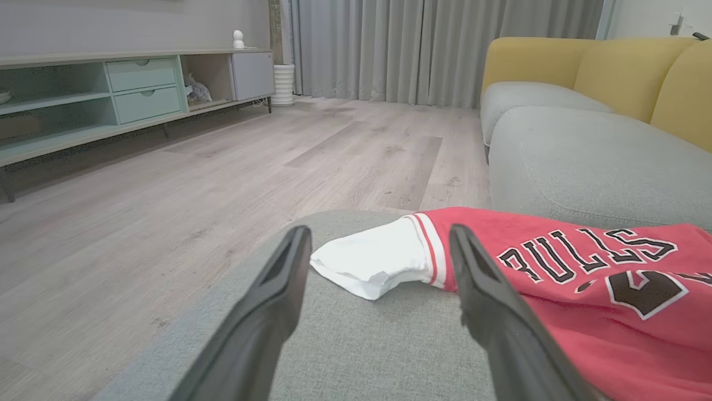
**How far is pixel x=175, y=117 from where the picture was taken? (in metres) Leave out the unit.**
2.004

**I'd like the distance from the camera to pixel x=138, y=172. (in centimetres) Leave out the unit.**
165.3

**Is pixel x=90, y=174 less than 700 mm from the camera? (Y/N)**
N.

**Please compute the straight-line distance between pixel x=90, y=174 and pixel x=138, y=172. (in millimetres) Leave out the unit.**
205

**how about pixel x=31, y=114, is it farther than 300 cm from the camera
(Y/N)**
N.

